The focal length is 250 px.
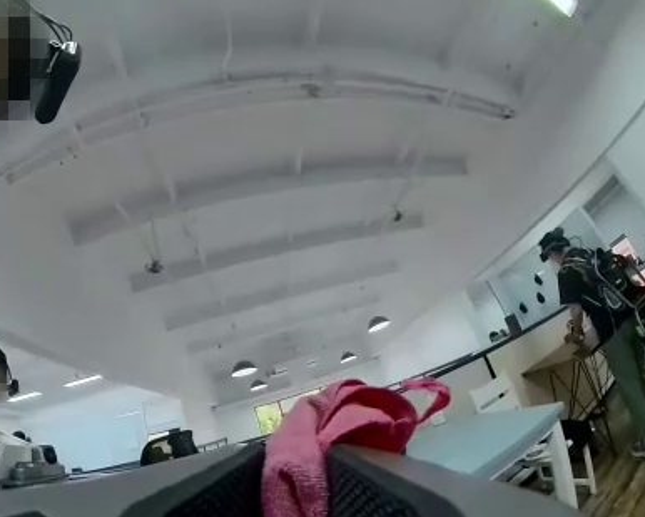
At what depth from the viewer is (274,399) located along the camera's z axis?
6.39m

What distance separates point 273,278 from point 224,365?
316.3 centimetres

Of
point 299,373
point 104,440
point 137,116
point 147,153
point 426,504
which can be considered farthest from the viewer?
point 299,373

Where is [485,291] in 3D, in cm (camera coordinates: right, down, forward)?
(373.4, 61.7, 530.5)

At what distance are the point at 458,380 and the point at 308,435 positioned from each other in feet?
5.75

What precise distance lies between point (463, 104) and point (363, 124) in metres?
1.23

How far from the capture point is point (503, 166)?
134.99 inches

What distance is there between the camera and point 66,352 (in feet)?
6.45

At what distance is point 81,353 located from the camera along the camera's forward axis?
221.5cm

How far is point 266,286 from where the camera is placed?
5.11m

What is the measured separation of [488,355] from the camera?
157.3 cm

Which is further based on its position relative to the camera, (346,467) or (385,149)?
(385,149)

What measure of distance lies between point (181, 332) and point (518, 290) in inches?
293.90

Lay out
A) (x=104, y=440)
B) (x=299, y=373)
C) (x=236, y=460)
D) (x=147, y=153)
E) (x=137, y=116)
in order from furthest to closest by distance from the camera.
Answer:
(x=299, y=373), (x=104, y=440), (x=147, y=153), (x=137, y=116), (x=236, y=460)

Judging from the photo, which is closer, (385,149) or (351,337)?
(385,149)

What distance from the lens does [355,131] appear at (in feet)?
9.63

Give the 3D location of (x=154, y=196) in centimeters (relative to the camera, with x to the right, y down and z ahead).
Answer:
(-185.7, -77.8, 254.0)

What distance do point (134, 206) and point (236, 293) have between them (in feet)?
9.05

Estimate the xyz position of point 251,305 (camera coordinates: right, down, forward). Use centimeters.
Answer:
(-148.0, 94.8, 504.6)

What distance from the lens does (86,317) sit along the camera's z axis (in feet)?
8.19

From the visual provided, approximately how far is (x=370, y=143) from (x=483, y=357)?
2.71 meters

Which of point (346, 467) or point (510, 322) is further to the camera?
point (510, 322)

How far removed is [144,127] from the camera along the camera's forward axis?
1.80 metres
